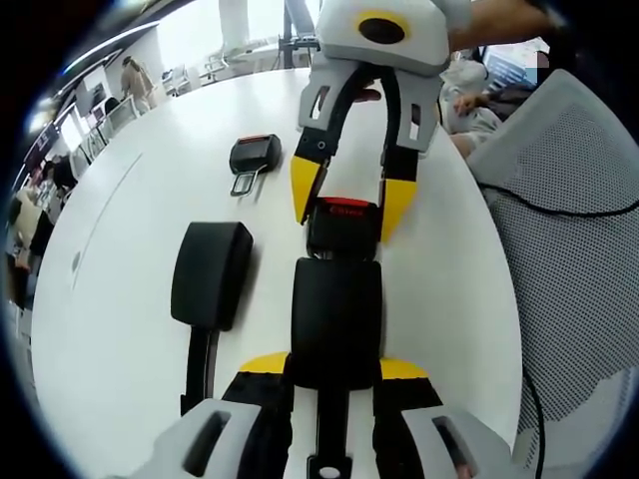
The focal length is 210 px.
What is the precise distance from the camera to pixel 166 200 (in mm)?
187

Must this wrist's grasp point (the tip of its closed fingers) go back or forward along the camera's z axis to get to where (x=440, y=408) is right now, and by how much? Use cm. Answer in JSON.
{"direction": "back", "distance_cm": 6.3}

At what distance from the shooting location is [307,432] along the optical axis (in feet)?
0.32

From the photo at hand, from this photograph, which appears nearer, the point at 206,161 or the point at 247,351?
the point at 247,351

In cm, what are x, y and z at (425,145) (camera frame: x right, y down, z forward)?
(6.6, -7.5, 11.8)

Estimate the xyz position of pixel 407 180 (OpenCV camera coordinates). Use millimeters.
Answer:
(54, -50, 129)

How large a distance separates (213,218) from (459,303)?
22.5 cm

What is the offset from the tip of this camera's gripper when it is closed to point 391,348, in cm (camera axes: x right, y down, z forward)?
(3.9, 0.4, 1.1)

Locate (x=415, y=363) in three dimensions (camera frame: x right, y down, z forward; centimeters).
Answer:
(6.0, 7.4, 12.1)

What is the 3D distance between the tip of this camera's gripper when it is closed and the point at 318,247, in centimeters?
6.8

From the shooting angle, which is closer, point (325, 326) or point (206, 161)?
point (325, 326)

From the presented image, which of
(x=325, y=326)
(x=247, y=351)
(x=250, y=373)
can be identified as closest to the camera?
(x=250, y=373)

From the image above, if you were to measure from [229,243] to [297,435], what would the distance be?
13.4cm

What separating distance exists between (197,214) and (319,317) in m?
0.16

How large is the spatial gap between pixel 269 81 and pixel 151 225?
44.9 centimetres

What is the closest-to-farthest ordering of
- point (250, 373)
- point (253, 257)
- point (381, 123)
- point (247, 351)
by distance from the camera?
point (250, 373)
point (247, 351)
point (253, 257)
point (381, 123)

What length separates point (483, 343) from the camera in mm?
124

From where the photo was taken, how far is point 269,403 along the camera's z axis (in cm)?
6.1

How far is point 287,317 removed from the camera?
5.33 inches

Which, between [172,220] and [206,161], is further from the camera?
[206,161]

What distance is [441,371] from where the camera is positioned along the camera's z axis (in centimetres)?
11.7

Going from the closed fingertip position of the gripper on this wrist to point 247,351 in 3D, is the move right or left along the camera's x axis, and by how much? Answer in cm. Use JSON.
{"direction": "left", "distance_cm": 5.8}

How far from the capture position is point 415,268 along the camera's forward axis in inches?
6.06

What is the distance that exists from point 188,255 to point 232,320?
0.05m

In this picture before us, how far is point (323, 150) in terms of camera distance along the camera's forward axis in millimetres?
132

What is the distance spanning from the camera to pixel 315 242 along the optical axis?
0.14 meters

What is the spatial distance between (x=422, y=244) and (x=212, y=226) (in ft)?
0.54
